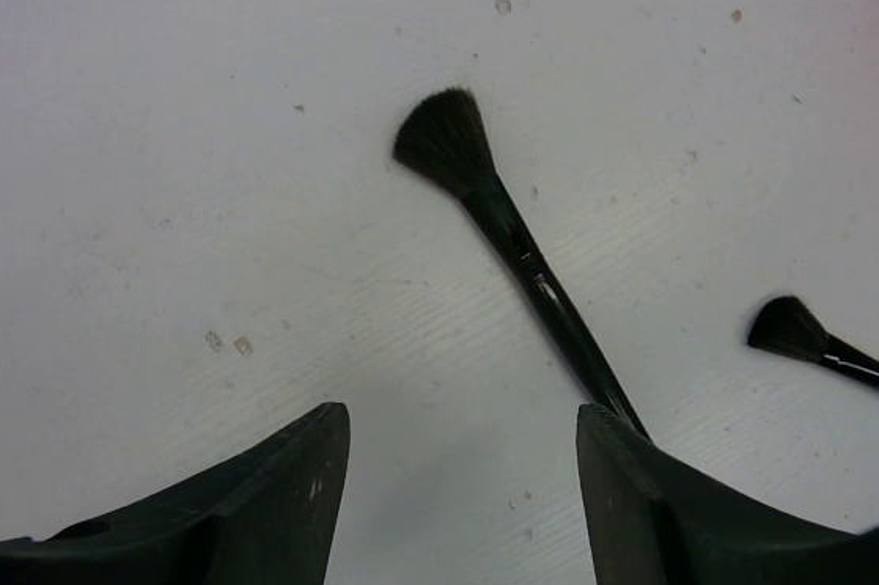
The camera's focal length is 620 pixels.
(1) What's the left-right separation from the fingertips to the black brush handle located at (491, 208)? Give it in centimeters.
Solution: 0.9 centimetres right
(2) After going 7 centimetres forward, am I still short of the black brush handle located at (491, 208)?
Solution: yep
